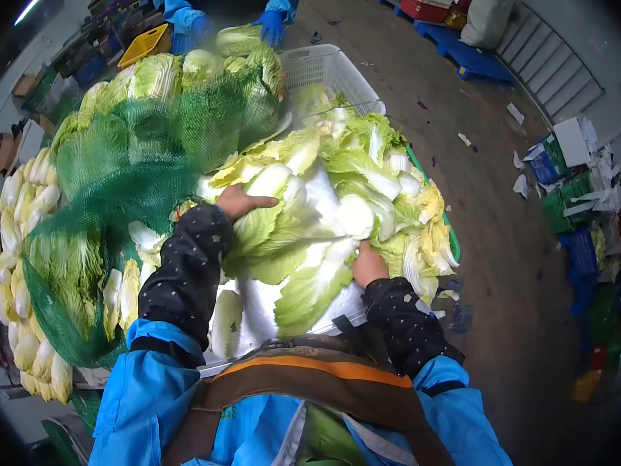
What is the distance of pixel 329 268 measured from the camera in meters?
0.52

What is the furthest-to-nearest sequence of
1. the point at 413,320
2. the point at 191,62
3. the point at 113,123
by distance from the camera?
the point at 191,62 > the point at 113,123 > the point at 413,320

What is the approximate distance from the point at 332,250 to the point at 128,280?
54.1 cm

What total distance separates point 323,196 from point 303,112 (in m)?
0.86

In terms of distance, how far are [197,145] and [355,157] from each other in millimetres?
477

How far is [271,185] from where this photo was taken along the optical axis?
455mm

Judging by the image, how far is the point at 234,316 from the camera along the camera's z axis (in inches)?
19.77

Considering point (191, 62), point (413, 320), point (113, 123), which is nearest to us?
point (413, 320)

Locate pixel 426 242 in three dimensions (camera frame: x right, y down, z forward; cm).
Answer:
(40.8, 3.6, 77.2)

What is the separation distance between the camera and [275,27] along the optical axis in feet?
1.95

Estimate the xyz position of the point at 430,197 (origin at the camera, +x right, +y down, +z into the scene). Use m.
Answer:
(0.410, -0.120, 0.738)

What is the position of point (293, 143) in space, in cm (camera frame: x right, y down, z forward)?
(-4.1, -21.5, 54.6)

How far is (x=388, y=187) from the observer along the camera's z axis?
694mm

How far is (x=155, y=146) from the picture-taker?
469 millimetres

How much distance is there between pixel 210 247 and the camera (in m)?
0.33

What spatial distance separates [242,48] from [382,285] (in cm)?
85.6

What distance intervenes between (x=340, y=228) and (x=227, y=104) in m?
0.38

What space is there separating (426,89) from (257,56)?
202.6cm

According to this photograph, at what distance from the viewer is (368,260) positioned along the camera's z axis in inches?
18.91

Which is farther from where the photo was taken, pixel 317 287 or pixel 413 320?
pixel 317 287

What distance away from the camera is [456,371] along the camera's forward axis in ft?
0.81

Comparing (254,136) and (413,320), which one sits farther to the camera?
(254,136)

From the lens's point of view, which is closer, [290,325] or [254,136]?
[290,325]
